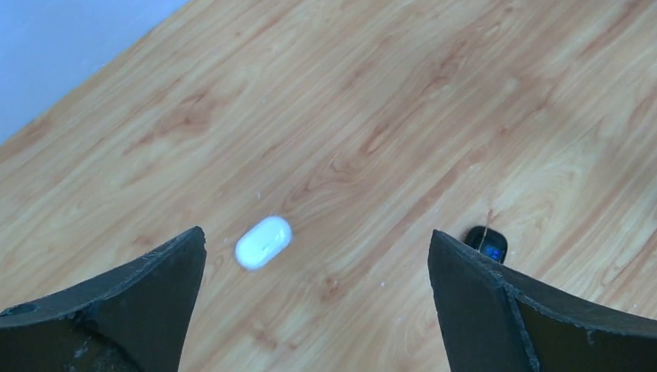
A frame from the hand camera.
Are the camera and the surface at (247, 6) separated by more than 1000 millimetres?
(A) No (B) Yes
A

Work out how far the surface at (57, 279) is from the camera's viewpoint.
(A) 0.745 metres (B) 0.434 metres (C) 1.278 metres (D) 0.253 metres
B

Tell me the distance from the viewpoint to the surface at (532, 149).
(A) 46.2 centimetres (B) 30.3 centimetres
A

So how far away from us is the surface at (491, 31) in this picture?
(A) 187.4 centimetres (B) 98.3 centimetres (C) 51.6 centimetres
C

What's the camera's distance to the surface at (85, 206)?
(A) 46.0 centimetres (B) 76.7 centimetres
A

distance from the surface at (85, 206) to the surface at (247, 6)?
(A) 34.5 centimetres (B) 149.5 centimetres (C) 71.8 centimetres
A

